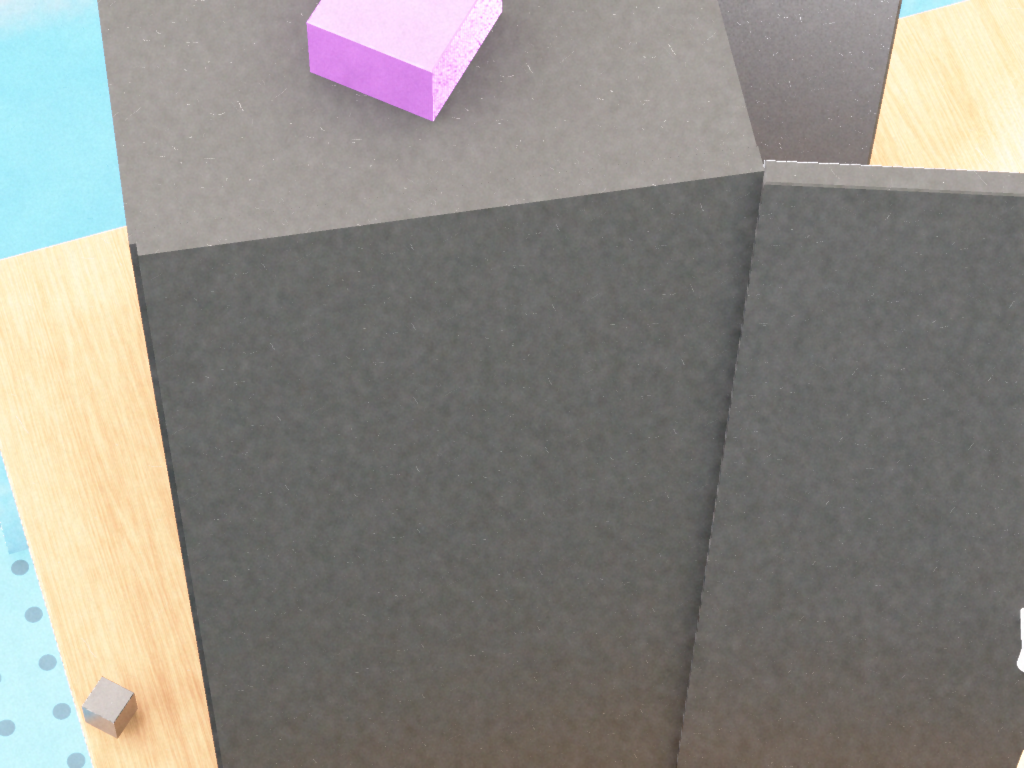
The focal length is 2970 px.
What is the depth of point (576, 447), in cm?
158.4
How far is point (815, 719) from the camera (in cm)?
188.2
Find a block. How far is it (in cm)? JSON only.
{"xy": [109, 707], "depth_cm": 199.3}
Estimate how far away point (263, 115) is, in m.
1.406
